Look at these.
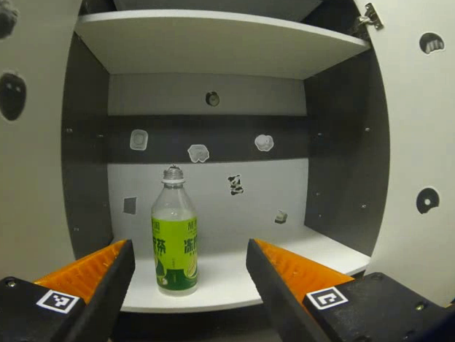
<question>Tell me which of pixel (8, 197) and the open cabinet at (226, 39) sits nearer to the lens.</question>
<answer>pixel (8, 197)</answer>
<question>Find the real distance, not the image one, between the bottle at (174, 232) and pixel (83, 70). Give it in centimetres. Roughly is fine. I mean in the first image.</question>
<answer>30</answer>
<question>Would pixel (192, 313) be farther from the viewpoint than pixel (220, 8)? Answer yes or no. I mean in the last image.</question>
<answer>No</answer>
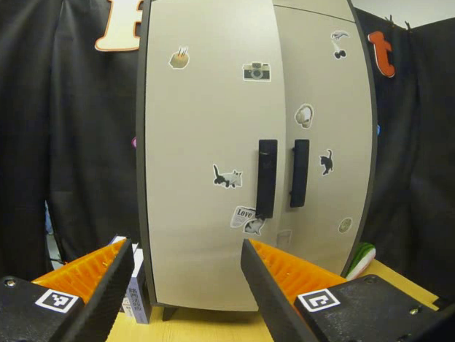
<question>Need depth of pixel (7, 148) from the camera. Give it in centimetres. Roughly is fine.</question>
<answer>41</answer>
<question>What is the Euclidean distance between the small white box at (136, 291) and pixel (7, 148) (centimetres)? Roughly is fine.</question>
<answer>54</answer>
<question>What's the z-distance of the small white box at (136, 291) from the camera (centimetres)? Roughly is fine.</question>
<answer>47</answer>
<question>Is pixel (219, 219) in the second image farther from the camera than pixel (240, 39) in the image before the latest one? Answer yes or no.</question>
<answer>Yes</answer>
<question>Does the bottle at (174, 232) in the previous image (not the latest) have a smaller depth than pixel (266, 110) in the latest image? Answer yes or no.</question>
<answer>Yes</answer>
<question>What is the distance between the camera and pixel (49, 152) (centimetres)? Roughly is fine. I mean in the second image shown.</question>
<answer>61</answer>
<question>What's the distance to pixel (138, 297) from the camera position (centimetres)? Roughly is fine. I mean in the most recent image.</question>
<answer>48</answer>
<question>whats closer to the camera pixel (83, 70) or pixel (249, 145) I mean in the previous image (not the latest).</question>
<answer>pixel (83, 70)</answer>
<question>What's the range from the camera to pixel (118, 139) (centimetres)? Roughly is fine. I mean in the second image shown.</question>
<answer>71</answer>
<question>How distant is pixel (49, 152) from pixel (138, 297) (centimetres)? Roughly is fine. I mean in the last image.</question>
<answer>59</answer>
